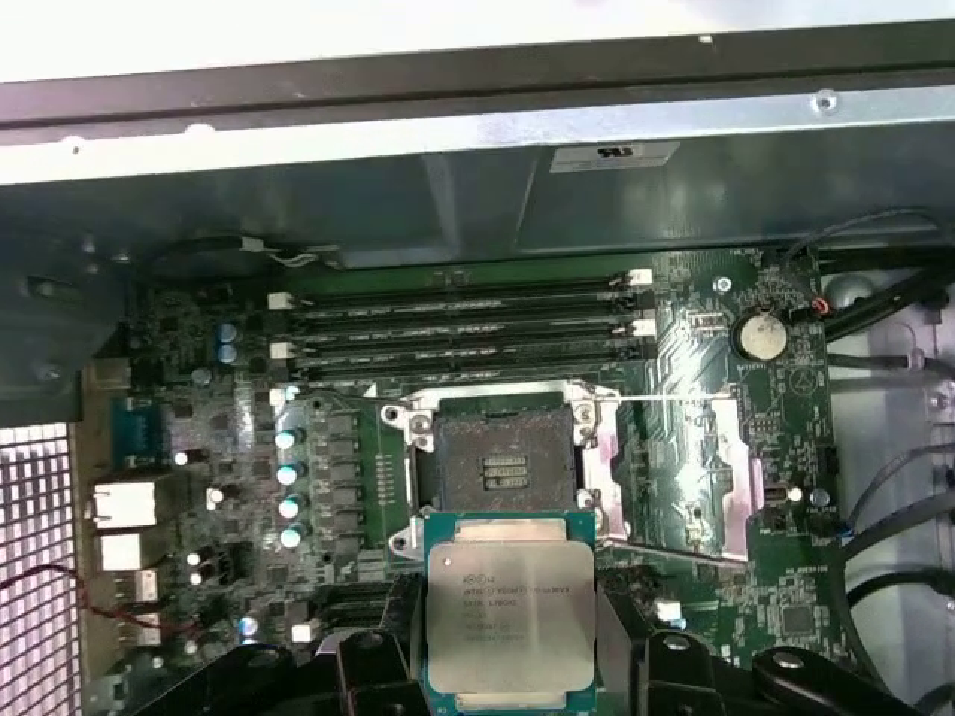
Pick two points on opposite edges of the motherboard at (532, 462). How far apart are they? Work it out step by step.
Real span ≈ 29.8 cm
Endpoints: (116, 476), (835, 453)
Span in the image = √((835 − 116)² + (476 − 453)²) = 719 px
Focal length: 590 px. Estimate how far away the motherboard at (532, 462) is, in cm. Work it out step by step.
Distance = focal length × real span / span in the image = 590 × 29.8 / 719 = 24.5 cm
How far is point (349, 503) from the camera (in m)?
0.249
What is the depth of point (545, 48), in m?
0.106
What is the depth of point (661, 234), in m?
0.237
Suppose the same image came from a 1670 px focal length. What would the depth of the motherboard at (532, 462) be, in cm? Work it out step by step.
Distance = focal length × real span / span in the image = 1670 × 29.8 / 719 = 69.2 cm
